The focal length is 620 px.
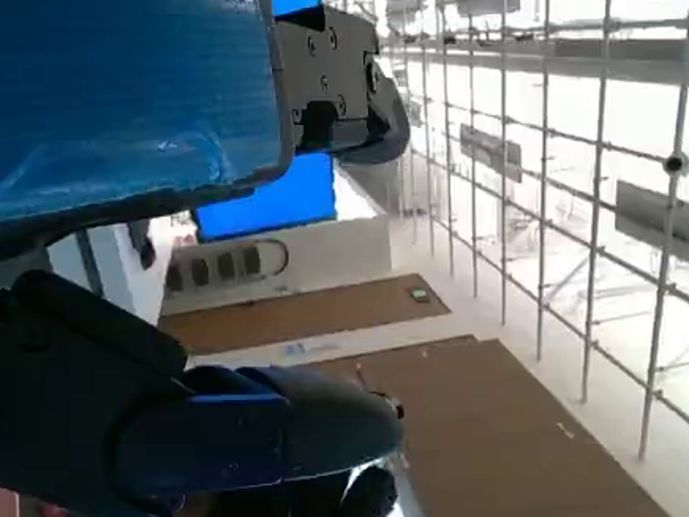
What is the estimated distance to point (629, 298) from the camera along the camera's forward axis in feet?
10.98

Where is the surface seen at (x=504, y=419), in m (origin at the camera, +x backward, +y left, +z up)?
(-3.110, -0.795, -0.805)

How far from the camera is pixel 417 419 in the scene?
3166 millimetres

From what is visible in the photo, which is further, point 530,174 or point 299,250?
point 299,250

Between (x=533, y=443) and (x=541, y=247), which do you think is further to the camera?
(x=541, y=247)

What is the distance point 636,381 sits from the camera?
3316mm

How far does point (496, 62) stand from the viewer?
419.5 cm

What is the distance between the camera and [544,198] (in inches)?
150.38

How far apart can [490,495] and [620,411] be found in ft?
3.39

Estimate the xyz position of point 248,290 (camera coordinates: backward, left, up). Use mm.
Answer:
(-5282, 824, -274)

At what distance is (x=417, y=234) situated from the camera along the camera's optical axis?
5527mm

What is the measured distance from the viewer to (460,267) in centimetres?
519.9

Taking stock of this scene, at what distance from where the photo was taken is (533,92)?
390.0cm

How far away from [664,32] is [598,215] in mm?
976

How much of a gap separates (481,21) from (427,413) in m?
2.67

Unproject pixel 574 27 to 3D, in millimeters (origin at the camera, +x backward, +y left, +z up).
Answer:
(-3333, -1170, 1176)

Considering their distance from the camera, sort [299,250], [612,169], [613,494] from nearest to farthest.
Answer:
[613,494]
[612,169]
[299,250]

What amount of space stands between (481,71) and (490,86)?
0.503 feet

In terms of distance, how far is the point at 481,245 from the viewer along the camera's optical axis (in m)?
4.89

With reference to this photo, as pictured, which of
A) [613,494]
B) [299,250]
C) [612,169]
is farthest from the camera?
[299,250]

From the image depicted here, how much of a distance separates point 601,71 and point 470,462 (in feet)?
6.59

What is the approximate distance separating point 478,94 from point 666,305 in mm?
2085

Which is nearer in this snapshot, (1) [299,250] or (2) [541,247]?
(2) [541,247]
